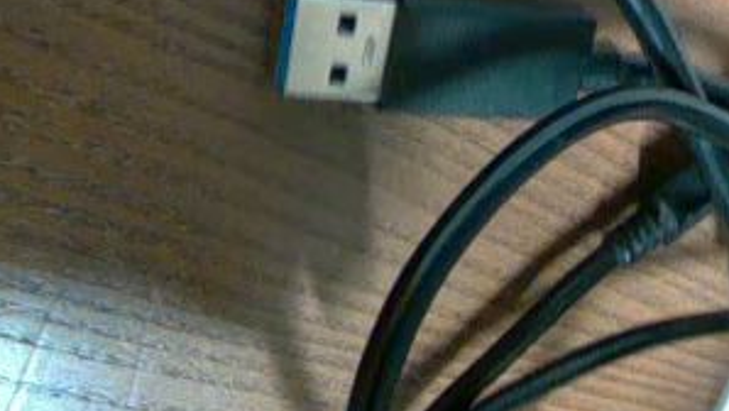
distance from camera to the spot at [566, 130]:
113 millimeters
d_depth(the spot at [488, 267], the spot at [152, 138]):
34 millimeters
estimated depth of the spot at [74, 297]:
95 millimeters
